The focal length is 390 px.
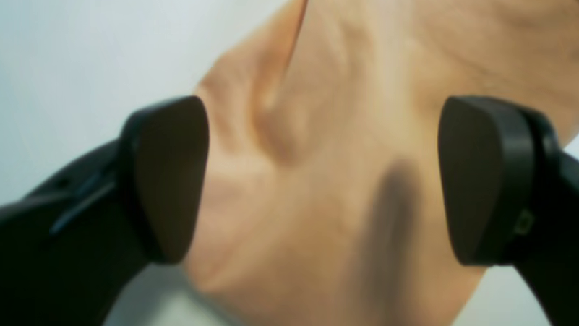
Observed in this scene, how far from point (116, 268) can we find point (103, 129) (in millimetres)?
111

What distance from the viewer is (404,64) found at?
16.8 centimetres

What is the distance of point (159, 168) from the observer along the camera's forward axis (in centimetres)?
8.4

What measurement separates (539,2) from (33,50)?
225mm

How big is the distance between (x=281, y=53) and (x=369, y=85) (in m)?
0.041

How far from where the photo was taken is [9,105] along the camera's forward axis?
17.7 cm

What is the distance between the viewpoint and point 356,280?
0.159 metres

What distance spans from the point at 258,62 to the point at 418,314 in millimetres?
126

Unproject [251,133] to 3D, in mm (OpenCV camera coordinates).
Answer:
(-15, -13, 169)

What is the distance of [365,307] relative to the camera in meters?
0.159

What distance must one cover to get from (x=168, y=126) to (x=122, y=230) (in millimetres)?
23

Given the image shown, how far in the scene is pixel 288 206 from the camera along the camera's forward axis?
0.538 ft

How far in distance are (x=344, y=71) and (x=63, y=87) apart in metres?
0.120

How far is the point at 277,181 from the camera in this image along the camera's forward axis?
0.166 metres

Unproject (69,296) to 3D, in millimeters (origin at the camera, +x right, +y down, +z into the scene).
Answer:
(-36, 22, 71)

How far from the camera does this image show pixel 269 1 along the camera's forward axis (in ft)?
0.586

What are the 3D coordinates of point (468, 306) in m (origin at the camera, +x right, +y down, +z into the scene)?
(0.079, 0.063, 0.167)

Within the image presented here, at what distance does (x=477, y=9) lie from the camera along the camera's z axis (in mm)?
167
